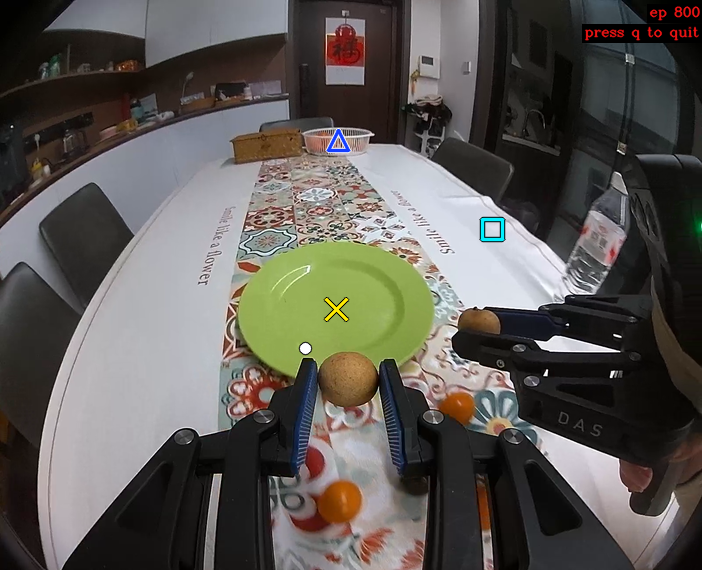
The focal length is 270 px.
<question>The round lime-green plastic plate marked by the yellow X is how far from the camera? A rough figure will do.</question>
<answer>around 0.30 meters</answer>
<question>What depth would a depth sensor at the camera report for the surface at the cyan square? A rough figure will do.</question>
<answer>around 0.48 meters</answer>
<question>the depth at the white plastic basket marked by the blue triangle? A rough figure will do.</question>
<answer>around 0.83 meters</answer>
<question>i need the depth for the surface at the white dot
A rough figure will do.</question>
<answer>around 0.26 meters</answer>
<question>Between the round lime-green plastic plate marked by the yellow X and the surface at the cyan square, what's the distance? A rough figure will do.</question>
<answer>around 0.38 meters</answer>
